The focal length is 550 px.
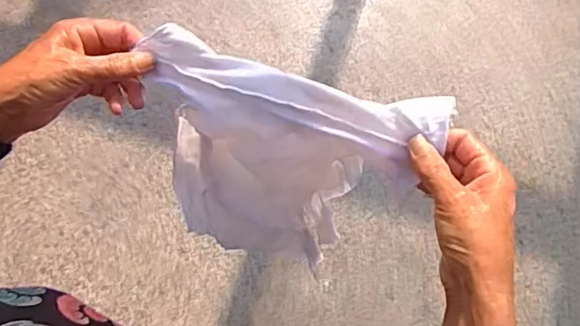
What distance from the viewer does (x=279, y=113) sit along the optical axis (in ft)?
1.486

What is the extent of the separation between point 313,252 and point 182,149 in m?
0.263

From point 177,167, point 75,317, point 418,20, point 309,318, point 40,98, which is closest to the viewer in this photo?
point 75,317

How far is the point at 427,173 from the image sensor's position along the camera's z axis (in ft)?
1.399

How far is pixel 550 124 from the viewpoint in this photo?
68.24 inches

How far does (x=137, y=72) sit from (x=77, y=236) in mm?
1218

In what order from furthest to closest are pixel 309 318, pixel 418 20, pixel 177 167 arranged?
pixel 418 20 > pixel 309 318 > pixel 177 167

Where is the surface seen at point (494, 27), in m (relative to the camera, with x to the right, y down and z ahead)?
(0.682, -0.452, 1.845)

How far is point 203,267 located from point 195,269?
2.4 cm

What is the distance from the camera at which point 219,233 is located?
0.692m

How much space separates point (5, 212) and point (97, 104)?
0.384 meters

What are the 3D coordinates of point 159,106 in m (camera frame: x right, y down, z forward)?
(-0.384, -0.165, 1.627)

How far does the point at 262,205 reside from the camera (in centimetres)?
64.2

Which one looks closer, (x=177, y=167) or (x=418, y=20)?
(x=177, y=167)

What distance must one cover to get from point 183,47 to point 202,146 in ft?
0.635

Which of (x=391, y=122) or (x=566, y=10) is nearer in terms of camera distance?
(x=391, y=122)

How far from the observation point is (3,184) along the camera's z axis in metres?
1.545

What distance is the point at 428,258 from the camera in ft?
5.059

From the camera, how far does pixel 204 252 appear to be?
4.938ft

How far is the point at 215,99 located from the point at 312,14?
4.683ft

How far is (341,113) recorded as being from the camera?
0.449 meters

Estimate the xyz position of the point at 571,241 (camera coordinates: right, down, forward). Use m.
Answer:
(0.817, 0.229, 1.611)

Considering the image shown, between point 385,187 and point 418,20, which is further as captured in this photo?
point 418,20
